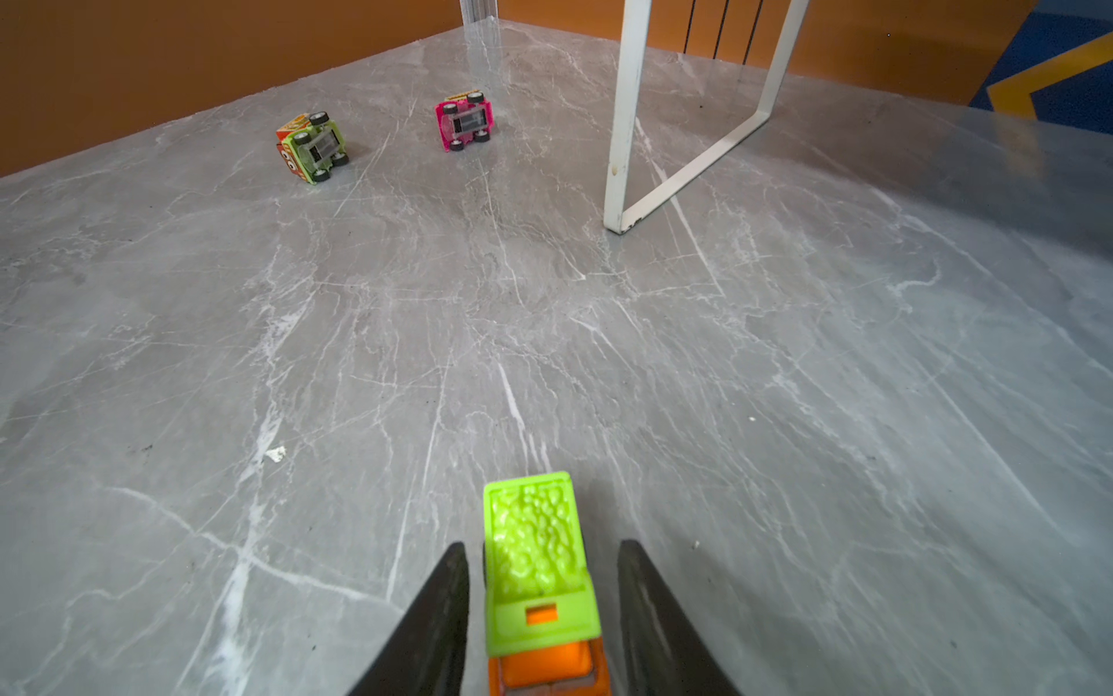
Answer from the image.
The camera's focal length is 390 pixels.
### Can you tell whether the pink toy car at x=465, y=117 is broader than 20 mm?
Yes

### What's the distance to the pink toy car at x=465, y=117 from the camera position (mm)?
297 mm

